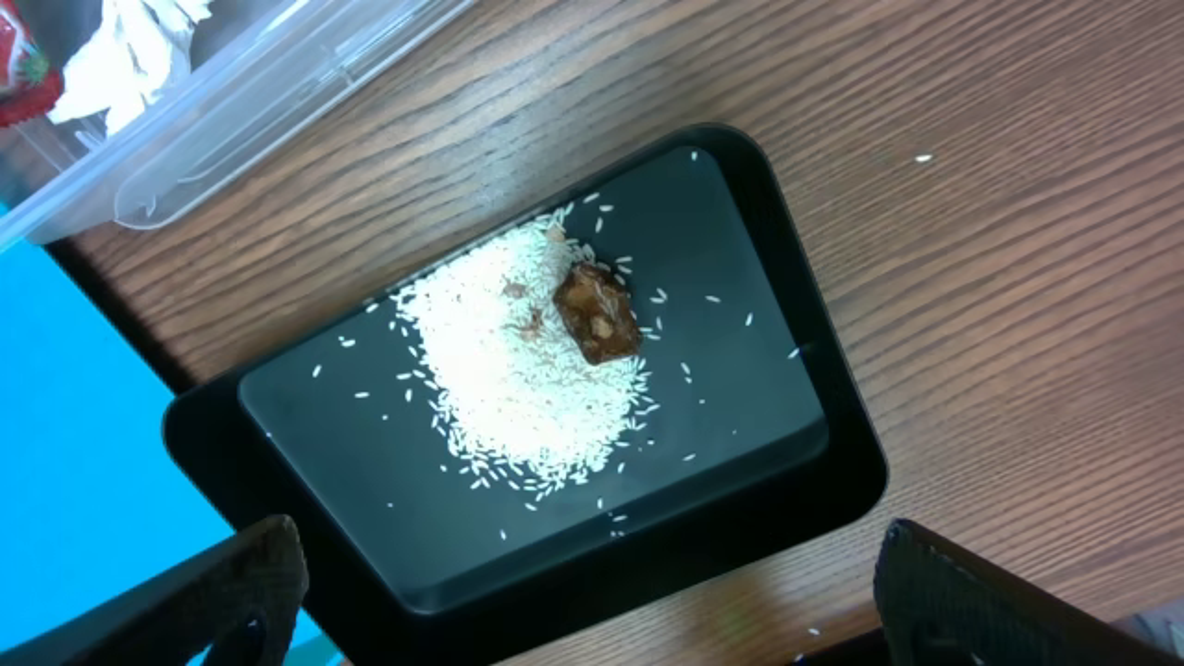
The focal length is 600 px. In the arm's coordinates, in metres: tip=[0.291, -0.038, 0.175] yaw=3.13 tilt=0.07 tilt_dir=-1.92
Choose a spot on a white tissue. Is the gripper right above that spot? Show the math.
White tissue: pixel (130, 63)
Where the gripper would land: (579, 274)
Gap right in the image ≈ -0.162 m
Gap up in the image ≈ 0.080 m
Image right, in the arm's axes = (cos(yaw), sin(yaw)) = (cos(3.13), sin(3.13)) = (-1.000, 0.012)
Image up, in the arm's axes = (-sin(yaw), cos(yaw)) = (-0.012, -1.000)
Move = gap right · image right + gap up · image up = -0.162 · (-1.000, 0.012) + 0.080 · (-0.012, -1.000) = (0.161, -0.082) m
Target = tip + move = (0.291, -0.038) + (0.161, -0.082) = (0.452, -0.120) m
Distance to move = √(0.161² + (-0.082)²) = 0.181 m
Lined up (within 0.02 m)? 0.181 ≥ 0.02, so no
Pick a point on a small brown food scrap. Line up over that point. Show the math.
Small brown food scrap: pixel (589, 296)
Where the gripper would land: (579, 274)
Gap right in the image ≈ 0.004 m
Gap up in the image ≈ -0.009 m
Image right, in the arm's axes = (cos(yaw), sin(yaw)) = (cos(3.13), sin(3.13)) = (-1.000, 0.012)
Image up, in the arm's axes = (-sin(yaw), cos(yaw)) = (-0.012, -1.000)
Move = gap right · image right + gap up · image up = 0.004 · (-1.000, 0.012) + (-0.009) · (-0.012, -1.000) = (-0.004, 0.009) m
Target = tip + move = (0.291, -0.038) + (-0.004, 0.009) = (0.287, -0.029) m
Distance to move = √((-0.004)² + 0.009²) = 0.010 m
Lined up already (within 0.02 m)? 0.010 < 0.02, so yes
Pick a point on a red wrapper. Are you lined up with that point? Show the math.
Red wrapper: pixel (34, 74)
Where the gripper would land: (579, 274)
Gap right in the image ≈ -0.196 m
Gap up in the image ≈ 0.076 m
Image right, in the arm's axes = (cos(yaw), sin(yaw)) = (cos(3.13), sin(3.13)) = (-1.000, 0.012)
Image up, in the arm's axes = (-sin(yaw), cos(yaw)) = (-0.012, -1.000)
Move = gap right · image right + gap up · image up = -0.196 · (-1.000, 0.012) + 0.076 · (-0.012, -1.000) = (0.195, -0.078) m
Target = tip + move = (0.291, -0.038) + (0.195, -0.078) = (0.486, -0.116) m
Distance to move = √(0.195² + (-0.078)²) = 0.210 m
Lined up (within 0.02 m)? 0.210 ≥ 0.02, so no
